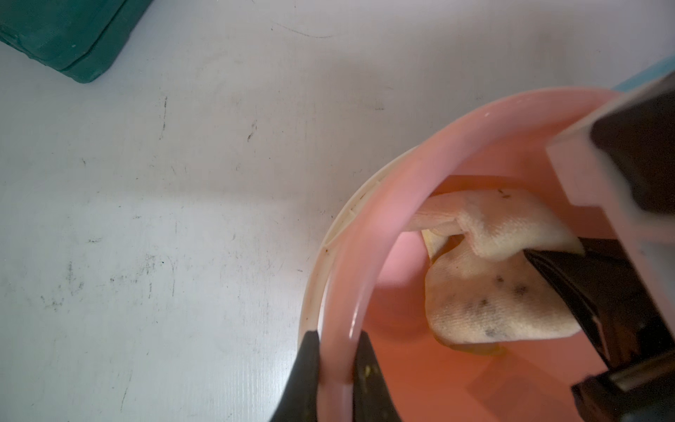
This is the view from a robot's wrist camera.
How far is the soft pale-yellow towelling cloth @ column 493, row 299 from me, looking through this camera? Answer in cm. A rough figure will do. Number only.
15
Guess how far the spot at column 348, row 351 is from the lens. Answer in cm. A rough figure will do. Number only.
7
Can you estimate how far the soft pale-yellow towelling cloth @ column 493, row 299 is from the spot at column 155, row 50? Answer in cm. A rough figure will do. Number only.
39
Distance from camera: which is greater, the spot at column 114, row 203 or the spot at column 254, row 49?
spot at column 254, row 49
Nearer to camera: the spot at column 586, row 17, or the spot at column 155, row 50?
spot at column 155, row 50
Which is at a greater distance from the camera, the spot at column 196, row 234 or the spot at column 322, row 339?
spot at column 196, row 234
